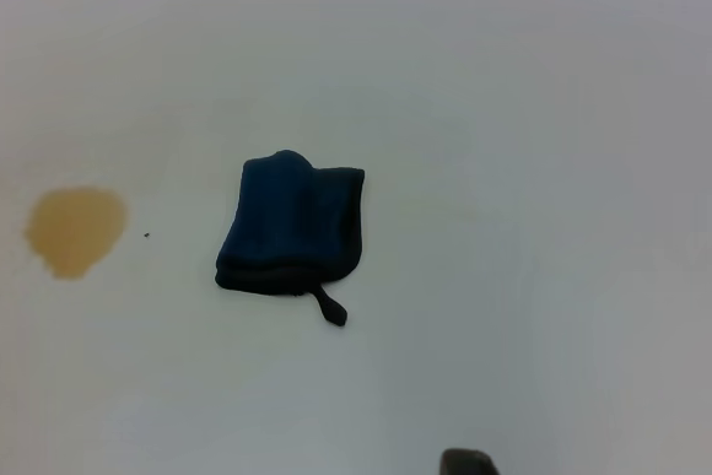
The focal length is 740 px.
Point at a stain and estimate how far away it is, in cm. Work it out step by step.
Pixel: (75, 228)
Opposite edges: (41, 255), (111, 190)
Span in pixels = √((111 − 41)² + (255 − 190)²) = 96 px
Actual span ≈ 7.9 cm
Distance from the camera = focal length × actual span / span in pixels = 740 × 7.9 / 96 = 60.9 cm
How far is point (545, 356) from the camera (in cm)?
50.4
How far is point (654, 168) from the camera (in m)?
0.58
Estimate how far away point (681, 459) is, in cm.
45.9
